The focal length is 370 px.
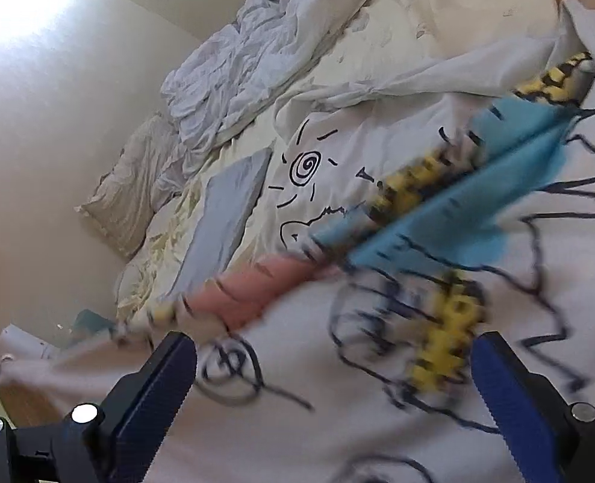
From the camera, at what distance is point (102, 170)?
62.56 inches

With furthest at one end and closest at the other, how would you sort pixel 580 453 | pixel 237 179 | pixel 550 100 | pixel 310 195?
pixel 237 179 → pixel 310 195 → pixel 550 100 → pixel 580 453

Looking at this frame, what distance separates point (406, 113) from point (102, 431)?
31.4 cm

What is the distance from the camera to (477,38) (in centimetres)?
25.2

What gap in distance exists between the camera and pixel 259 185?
60.8cm

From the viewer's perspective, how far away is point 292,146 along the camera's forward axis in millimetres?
390

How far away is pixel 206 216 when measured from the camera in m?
0.797

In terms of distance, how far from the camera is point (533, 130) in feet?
0.533

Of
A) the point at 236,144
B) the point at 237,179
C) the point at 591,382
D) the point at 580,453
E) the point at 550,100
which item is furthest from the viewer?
the point at 236,144

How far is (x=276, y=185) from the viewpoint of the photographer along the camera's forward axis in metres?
0.400

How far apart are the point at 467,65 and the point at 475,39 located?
1.56 inches

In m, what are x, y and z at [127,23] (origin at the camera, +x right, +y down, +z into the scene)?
(-0.963, -1.177, 1.628)

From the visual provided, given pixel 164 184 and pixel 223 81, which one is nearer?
pixel 223 81

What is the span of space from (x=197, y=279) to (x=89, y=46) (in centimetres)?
169.5

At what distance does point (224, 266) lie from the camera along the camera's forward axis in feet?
1.894

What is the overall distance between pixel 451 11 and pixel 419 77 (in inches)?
4.54

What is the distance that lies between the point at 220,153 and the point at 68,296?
1057 millimetres

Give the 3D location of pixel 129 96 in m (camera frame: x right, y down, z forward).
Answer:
(-0.871, -0.724, 1.650)

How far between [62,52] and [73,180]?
719 mm

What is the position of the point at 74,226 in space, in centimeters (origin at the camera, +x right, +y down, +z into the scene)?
(-105.8, -6.1, 153.1)

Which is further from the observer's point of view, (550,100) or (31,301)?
(31,301)

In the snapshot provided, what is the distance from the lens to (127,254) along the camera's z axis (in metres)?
1.633

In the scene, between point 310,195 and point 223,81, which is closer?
point 310,195
